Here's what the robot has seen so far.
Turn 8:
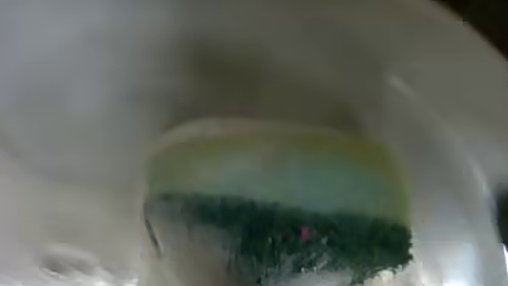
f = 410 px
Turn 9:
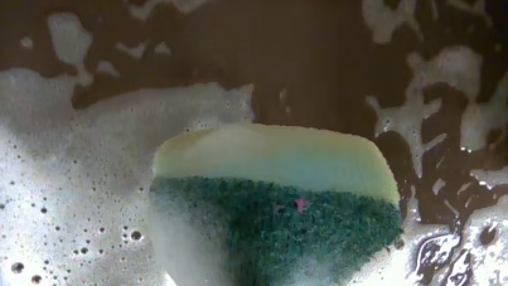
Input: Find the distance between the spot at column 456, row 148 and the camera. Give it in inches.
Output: Its depth is about 7.3 in.
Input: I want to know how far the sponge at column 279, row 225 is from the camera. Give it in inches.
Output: I'd say 3.9 in.
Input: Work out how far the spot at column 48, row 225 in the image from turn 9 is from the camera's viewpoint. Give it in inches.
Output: I'd estimate 6.6 in.
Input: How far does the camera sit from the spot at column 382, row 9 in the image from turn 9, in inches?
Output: Its depth is about 6.8 in.
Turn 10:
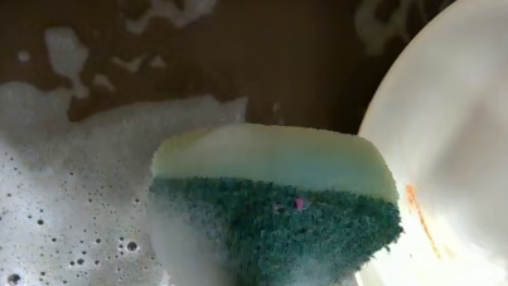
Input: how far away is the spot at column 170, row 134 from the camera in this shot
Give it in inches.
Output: Close to 6.7 in.
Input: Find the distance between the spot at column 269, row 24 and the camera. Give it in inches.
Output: Depth: 6.7 in.
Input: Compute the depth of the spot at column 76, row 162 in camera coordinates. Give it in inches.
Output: Maybe 6.5 in.
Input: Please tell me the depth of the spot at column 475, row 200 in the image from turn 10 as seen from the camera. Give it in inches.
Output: The camera is 7.4 in from the spot at column 475, row 200 in the image from turn 10.
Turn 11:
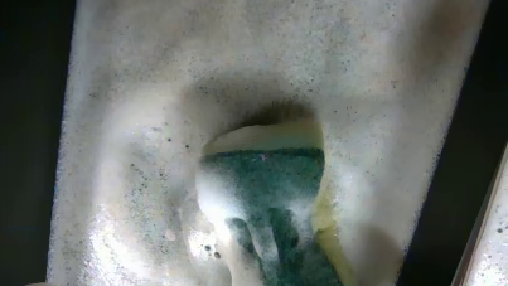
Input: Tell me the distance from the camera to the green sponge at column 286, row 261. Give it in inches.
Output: That's 6.4 in.
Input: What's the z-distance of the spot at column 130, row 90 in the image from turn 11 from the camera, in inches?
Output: 7.5 in or so.
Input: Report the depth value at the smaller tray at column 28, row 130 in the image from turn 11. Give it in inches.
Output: 7.6 in or so.
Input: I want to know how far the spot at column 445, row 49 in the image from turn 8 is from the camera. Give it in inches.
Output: Its depth is about 3.8 in.
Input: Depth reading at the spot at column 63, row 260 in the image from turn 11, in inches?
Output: 8.3 in or so.
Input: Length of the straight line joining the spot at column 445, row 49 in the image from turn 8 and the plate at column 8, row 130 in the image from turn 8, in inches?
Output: Estimated: 3.9 in.
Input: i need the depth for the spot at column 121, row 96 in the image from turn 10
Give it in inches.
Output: Somewhere near 6.5 in.
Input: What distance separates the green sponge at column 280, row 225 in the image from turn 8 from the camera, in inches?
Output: It's about 3.4 in away.
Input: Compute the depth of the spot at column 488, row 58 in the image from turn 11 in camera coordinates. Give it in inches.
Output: Roughly 6.5 in.
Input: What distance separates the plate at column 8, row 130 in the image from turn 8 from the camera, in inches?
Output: I'd say 3.5 in.
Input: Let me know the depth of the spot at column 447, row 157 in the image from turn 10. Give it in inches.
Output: Around 7.2 in.
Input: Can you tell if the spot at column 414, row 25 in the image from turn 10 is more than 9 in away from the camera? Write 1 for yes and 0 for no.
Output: 0
